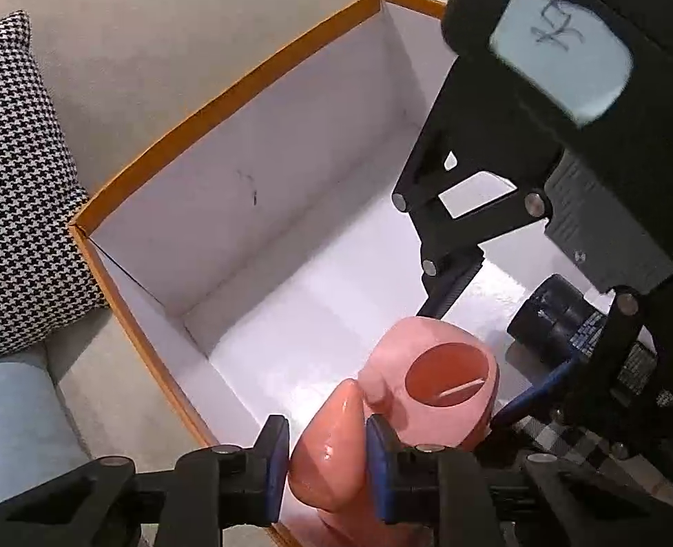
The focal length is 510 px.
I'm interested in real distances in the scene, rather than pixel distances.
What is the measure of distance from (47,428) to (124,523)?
24.6 cm

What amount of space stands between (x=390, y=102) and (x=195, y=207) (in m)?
0.132

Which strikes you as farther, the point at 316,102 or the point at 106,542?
the point at 316,102

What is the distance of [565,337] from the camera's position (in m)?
0.207

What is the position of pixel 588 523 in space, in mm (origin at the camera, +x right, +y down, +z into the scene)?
(39, 38, 65)

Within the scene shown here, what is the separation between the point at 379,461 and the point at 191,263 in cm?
20.7

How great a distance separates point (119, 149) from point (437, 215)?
336mm

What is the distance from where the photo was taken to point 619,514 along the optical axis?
70mm

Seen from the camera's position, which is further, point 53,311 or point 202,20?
point 202,20

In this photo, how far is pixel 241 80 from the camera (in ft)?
0.797

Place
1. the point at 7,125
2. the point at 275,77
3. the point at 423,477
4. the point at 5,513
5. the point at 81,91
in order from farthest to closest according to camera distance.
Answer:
the point at 81,91, the point at 7,125, the point at 275,77, the point at 423,477, the point at 5,513

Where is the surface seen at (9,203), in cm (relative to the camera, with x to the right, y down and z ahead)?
(-22.8, -5.2, 30.4)

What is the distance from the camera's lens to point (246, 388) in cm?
26.9

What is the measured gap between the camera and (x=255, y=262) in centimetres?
30.9

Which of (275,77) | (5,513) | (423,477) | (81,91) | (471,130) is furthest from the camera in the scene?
(81,91)

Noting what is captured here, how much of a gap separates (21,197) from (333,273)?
22.6 cm

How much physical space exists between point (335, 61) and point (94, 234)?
15.4 centimetres

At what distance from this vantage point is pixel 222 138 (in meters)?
0.256

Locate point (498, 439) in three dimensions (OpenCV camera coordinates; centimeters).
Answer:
(7.2, 7.3, 21.1)

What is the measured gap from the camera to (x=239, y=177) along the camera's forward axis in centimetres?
27.7

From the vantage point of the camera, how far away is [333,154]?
30.4 centimetres

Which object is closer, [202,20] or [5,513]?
[5,513]

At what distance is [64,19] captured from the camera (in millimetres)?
360
